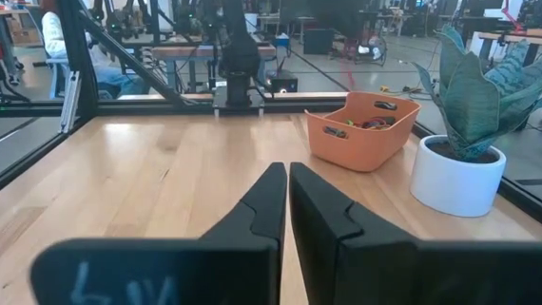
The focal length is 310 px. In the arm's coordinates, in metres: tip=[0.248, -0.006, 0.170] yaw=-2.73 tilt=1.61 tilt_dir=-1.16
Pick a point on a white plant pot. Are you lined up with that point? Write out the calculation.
White plant pot: at (454, 185)
Going straight down, the gripper lands: below the image
Gap right in the image ≈ 0.228 m
Gap up in the image ≈ 0.233 m
Image right, in the arm's axes = (cos(yaw), sin(yaw)) = (cos(-2.73), sin(-2.73)) = (-0.916, -0.400)
Image up, in the arm's axes = (-sin(yaw), cos(yaw)) = (0.400, -0.916)
Move = gap right · image right + gap up · image up = 0.228 · (-0.916, -0.400) + 0.233 · (0.400, -0.916) = (-0.116, -0.305) m
Goal = tip + move = (0.248, -0.006) + (-0.116, -0.305) = (0.132, -0.311) m
Distance to move = √((-0.116)² + (-0.305)²) = 0.326 m
Lined up (within 0.02 m)? 0.326 ≥ 0.02, so no
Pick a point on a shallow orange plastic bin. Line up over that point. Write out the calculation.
Shallow orange plastic bin: at (357, 147)
Going straight down, the gripper lands: below the image
Gap right in the image ≈ 0.144 m
Gap up in the image ≈ 0.343 m
Image right, in the arm's axes = (cos(yaw), sin(yaw)) = (cos(-2.73), sin(-2.73)) = (-0.916, -0.400)
Image up, in the arm's axes = (-sin(yaw), cos(yaw)) = (0.400, -0.916)
Move = gap right · image right + gap up · image up = 0.144 · (-0.916, -0.400) + 0.343 · (0.400, -0.916) = (0.005, -0.372) m
Goal = tip + move = (0.248, -0.006) + (0.005, -0.372) = (0.253, -0.378) m
Distance to move = √(0.005² + (-0.372)²) = 0.372 m
Already lined up (within 0.02 m)? 0.372 ≥ 0.02, so no
